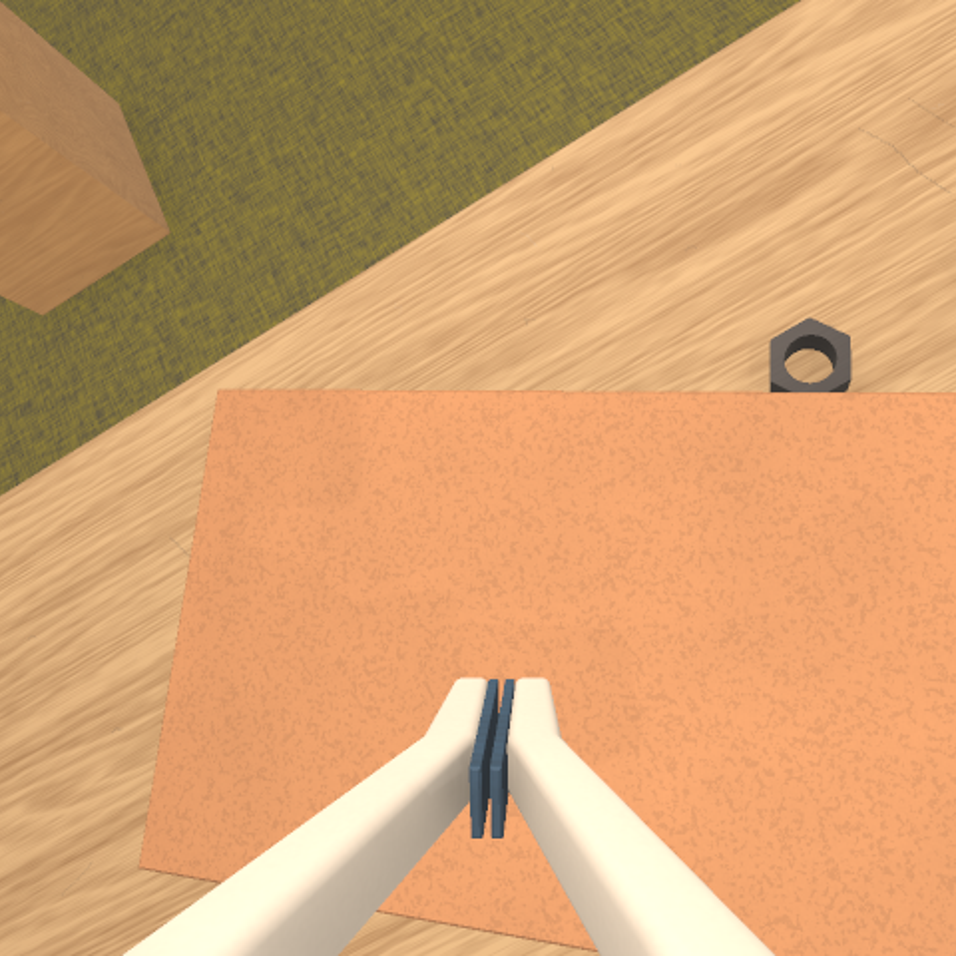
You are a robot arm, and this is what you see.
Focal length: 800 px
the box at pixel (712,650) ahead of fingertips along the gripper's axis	5.9 centimeters.
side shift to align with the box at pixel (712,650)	Right by 4.3 centimeters.
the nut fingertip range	19.7 centimeters.
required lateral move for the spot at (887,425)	Right.
